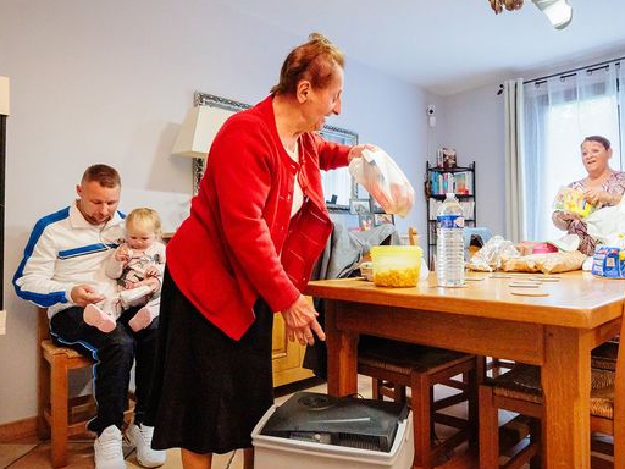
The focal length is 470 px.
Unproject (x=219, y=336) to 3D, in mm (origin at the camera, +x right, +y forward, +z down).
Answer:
(-239, 1220, 263)

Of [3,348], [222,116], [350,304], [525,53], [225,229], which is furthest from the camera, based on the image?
[525,53]

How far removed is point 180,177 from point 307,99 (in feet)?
5.93

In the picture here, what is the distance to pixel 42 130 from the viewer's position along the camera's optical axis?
235cm

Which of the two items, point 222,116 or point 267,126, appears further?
point 222,116

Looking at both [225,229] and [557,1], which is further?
[557,1]

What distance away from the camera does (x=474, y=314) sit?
1053 mm

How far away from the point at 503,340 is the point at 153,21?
8.55ft

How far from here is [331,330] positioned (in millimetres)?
1502

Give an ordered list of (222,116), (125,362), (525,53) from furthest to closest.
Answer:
1. (525,53)
2. (222,116)
3. (125,362)

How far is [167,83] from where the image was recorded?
280 centimetres

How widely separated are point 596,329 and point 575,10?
300cm

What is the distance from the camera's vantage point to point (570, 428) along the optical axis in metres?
1.01

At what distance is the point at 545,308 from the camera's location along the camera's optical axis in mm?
943

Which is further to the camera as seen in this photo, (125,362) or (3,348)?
(3,348)

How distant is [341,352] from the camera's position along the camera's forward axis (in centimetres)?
149

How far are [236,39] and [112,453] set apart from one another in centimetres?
255

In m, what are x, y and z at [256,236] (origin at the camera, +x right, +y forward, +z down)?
(-0.13, 1.08, 0.00)

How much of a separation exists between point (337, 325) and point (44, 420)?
5.25 feet

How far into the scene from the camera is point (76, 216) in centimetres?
213

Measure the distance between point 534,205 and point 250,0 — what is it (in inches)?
120

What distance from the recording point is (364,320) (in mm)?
1406

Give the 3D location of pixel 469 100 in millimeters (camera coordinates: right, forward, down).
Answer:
(1661, 4833, -1413)
